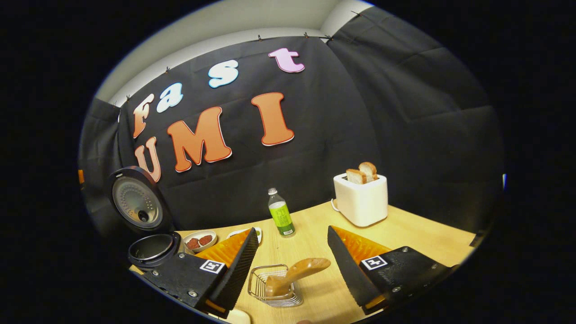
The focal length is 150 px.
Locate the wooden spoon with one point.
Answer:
(299,271)

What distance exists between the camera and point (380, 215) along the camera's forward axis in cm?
35.5

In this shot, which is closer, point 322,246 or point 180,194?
point 322,246

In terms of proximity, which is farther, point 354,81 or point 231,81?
point 354,81

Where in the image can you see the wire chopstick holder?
(273, 290)

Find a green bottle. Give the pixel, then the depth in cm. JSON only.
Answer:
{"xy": [280, 218], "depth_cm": 44.8}

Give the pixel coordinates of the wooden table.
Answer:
(404, 234)

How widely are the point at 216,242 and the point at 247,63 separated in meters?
1.088

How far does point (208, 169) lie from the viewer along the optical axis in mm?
647

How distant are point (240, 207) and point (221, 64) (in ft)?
3.221

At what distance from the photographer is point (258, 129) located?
2.198 feet

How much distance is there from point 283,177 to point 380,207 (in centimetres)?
47.1

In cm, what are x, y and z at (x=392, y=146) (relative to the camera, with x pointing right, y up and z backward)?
(54.9, 11.4, -63.1)

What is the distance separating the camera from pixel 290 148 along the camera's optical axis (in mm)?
698

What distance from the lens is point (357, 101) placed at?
0.724 meters

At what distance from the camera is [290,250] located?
374mm

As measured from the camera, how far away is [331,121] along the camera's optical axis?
71.3cm

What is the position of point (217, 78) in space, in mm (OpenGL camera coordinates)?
(-426, 574, -610)

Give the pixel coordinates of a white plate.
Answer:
[257, 233]

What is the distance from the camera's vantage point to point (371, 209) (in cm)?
35.2

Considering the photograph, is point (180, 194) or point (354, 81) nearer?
point (180, 194)

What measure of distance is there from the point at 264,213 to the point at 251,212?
0.235 feet

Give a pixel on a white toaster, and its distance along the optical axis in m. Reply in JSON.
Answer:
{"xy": [361, 200], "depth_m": 0.356}
